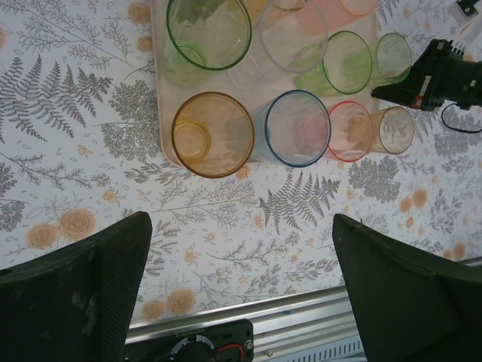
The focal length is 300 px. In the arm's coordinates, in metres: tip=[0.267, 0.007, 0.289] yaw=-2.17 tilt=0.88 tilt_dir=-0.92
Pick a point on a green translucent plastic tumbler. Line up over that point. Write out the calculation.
Green translucent plastic tumbler: pixel (208, 32)
Going straight down, the gripper lands at: (172, 186)
Error right in the image ≈ 0.037 m
Error up in the image ≈ 0.189 m
Image right, in the arm's axes = (cos(yaw), sin(yaw)) = (cos(-2.17), sin(-2.17)) = (-0.564, -0.826)
Image up, in the arm's axes = (-sin(yaw), cos(yaw)) = (0.826, -0.564)
Move = error right · image right + error up · image up = 0.037 · (-0.564, -0.826) + 0.189 · (0.826, -0.564) = (0.135, -0.137) m
Target = tip + move = (0.267, 0.007) + (0.135, -0.137) = (0.402, -0.130) m
Distance to move = √(0.135² + (-0.137)²) = 0.192 m
Already lined up (within 0.02 m)? 0.192 ≥ 0.02, so no
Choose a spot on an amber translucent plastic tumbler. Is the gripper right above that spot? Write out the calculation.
Amber translucent plastic tumbler: pixel (201, 130)
Going straight down, the gripper lands at: (172, 186)
Error right in the image ≈ 0.040 m
Error up in the image ≈ 0.078 m
Image right, in the arm's axes = (cos(yaw), sin(yaw)) = (cos(-2.17), sin(-2.17)) = (-0.564, -0.826)
Image up, in the arm's axes = (-sin(yaw), cos(yaw)) = (0.826, -0.564)
Move = error right · image right + error up · image up = 0.040 · (-0.564, -0.826) + 0.078 · (0.826, -0.564) = (0.042, -0.077) m
Target = tip + move = (0.267, 0.007) + (0.042, -0.077) = (0.309, -0.070) m
Distance to move = √(0.042² + (-0.077)²) = 0.088 m
Lined up (within 0.02 m)? 0.088 ≥ 0.02, so no
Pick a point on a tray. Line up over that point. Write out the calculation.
Tray: pixel (171, 96)
Going straight down, the gripper lands at: (172, 186)
Error right in the image ≈ 0.000 m
Error up in the image ≈ 0.124 m
Image right, in the arm's axes = (cos(yaw), sin(yaw)) = (cos(-2.17), sin(-2.17)) = (-0.564, -0.826)
Image up, in the arm's axes = (-sin(yaw), cos(yaw)) = (0.826, -0.564)
Move = error right · image right + error up · image up = 0.000 · (-0.564, -0.826) + 0.124 · (0.826, -0.564) = (0.102, -0.070) m
Target = tip + move = (0.267, 0.007) + (0.102, -0.070) = (0.369, -0.063) m
Distance to move = √(0.102² + (-0.070)²) = 0.124 m
Already lined up (within 0.02 m)? 0.124 ≥ 0.02, so no
